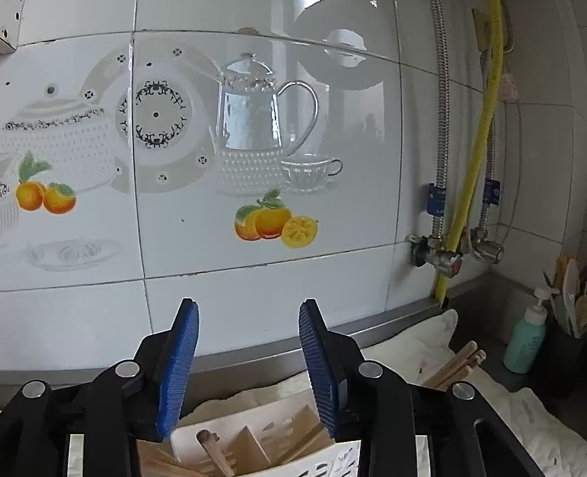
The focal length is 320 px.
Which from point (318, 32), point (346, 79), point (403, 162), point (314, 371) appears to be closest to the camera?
point (314, 371)

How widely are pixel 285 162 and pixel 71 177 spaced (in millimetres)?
220

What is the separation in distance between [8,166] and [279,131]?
28.3 centimetres

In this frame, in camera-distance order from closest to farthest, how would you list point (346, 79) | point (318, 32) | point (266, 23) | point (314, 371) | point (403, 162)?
point (314, 371)
point (266, 23)
point (318, 32)
point (346, 79)
point (403, 162)

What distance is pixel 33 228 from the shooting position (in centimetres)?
23.6

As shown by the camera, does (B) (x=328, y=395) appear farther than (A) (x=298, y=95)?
No

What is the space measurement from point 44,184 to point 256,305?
268 millimetres

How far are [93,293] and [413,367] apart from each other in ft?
1.592

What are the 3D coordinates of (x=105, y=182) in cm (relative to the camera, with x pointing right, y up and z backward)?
(-17.4, 5.2, -26.1)

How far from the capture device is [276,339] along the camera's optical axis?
15.70 inches

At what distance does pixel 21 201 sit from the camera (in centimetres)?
22.4

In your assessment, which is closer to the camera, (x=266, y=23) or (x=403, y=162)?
(x=266, y=23)

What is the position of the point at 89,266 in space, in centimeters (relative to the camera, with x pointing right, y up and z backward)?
(-20.1, -3.0, -27.3)

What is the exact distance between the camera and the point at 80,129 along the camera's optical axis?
0.236 m

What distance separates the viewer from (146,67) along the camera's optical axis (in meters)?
0.247

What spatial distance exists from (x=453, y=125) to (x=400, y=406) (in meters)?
0.495

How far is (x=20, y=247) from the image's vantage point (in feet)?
0.764

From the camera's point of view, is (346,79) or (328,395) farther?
(346,79)

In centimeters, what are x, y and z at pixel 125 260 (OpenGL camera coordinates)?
(-16.6, -2.4, -28.9)

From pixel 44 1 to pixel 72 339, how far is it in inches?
14.33

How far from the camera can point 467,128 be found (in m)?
0.467

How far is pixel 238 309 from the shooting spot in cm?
36.2

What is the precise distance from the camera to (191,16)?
0.250 meters
